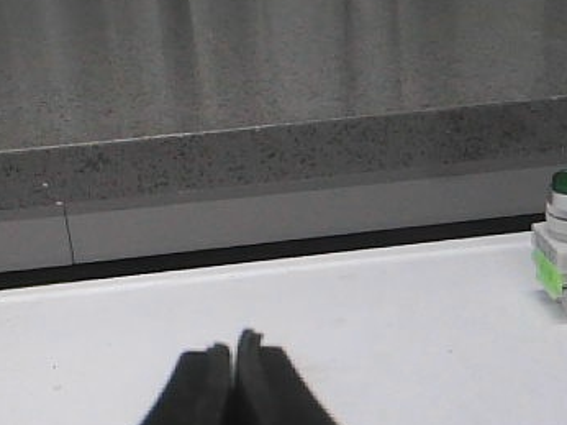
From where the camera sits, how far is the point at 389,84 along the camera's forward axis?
0.567 metres

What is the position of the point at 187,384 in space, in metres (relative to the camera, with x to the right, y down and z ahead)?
(-0.013, 0.024, 0.109)

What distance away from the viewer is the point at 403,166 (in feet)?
1.738

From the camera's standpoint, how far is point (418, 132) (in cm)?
51.7

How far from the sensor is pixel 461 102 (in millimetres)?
523

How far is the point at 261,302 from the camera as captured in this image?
19.53 inches

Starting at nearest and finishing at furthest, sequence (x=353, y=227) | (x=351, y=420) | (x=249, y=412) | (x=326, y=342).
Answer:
1. (x=249, y=412)
2. (x=351, y=420)
3. (x=326, y=342)
4. (x=353, y=227)

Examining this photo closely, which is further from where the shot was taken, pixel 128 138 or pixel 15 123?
pixel 15 123

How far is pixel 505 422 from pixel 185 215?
24.0 cm

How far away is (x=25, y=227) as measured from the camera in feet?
1.684

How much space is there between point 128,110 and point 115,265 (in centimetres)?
10.6

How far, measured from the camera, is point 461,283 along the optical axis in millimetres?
508

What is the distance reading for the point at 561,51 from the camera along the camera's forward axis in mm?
616

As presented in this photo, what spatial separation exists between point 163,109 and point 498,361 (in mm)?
270

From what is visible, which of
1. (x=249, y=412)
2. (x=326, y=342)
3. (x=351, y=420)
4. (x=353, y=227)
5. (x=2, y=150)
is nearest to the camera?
(x=249, y=412)

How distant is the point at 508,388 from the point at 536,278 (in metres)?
0.090

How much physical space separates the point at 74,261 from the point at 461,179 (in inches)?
10.39

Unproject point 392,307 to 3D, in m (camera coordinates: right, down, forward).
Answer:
(0.065, 0.057, 0.486)

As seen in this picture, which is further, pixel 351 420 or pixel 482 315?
pixel 482 315

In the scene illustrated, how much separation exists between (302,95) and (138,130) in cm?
11.9

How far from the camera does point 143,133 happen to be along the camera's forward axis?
0.501 metres

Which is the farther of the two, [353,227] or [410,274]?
[353,227]

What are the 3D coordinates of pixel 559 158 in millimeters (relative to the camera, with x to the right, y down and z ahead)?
(180, -35, 542)
